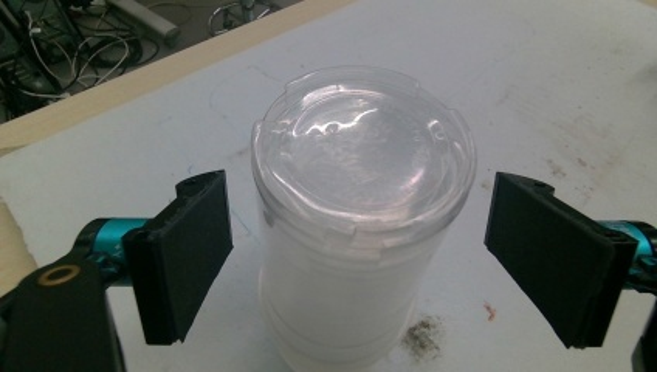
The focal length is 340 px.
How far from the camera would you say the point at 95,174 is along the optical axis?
28.4 cm

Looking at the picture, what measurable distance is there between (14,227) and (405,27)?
454mm

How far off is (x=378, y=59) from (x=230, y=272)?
29.0cm

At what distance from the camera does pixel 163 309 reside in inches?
2.68

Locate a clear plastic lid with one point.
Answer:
[363,152]

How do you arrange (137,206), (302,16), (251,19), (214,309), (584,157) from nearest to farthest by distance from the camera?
(214,309) → (137,206) → (584,157) → (302,16) → (251,19)

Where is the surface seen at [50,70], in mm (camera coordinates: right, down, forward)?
(-929, -386, 1113)

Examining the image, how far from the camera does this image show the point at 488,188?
0.975ft

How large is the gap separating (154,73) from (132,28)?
4.275ft

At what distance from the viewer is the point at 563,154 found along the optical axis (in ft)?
1.069

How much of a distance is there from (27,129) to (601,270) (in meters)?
0.442

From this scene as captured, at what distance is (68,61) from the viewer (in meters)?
1.227

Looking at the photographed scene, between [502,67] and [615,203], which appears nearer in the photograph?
[615,203]

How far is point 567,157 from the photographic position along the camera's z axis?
0.323 m

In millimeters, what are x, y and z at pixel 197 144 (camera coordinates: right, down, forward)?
(-120, -38, 307)

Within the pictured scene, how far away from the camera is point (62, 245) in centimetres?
24.7

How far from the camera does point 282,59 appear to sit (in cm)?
38.4

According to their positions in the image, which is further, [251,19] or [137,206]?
[251,19]
